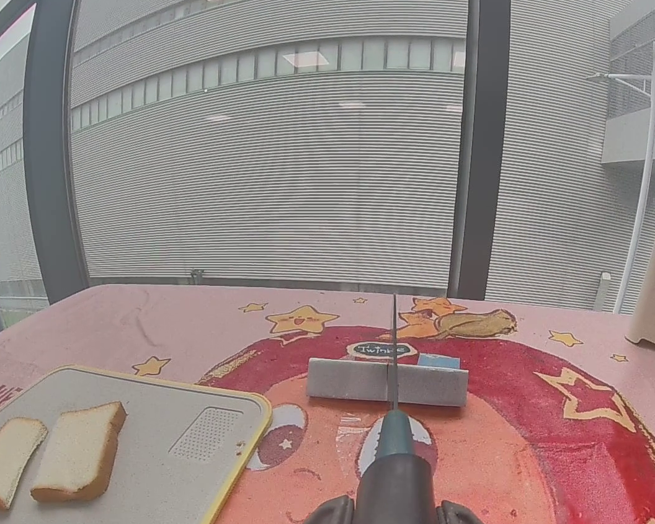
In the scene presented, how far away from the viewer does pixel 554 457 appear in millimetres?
140

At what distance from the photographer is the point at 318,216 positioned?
97.5 cm

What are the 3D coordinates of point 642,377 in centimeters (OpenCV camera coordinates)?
(30.0, 9.6, 20.4)

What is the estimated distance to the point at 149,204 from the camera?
1140 mm

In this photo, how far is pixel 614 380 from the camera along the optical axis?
20.7 centimetres

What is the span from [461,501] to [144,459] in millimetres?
188

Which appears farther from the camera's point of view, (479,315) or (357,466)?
(479,315)

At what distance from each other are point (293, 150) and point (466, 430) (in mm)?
923

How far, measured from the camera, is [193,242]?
3.679 feet

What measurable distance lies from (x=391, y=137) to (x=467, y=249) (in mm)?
402

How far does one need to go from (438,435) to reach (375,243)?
0.79m

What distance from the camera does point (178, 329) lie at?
1.213 feet

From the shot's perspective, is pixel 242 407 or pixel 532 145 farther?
pixel 532 145

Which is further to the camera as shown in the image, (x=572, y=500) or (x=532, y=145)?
(x=532, y=145)

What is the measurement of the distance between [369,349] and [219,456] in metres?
0.17

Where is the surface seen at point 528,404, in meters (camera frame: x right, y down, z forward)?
(0.149, 0.103, 0.195)

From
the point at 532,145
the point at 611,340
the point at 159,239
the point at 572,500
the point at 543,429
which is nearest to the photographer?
the point at 572,500

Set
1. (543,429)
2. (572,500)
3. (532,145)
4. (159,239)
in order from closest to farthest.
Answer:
(572,500)
(543,429)
(532,145)
(159,239)

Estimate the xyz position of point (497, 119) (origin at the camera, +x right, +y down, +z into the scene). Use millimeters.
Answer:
(327, -307, 595)

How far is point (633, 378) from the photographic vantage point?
0.20m

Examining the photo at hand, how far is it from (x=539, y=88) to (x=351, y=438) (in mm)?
963

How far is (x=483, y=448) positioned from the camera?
0.16 m

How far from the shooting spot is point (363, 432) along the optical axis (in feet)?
0.61
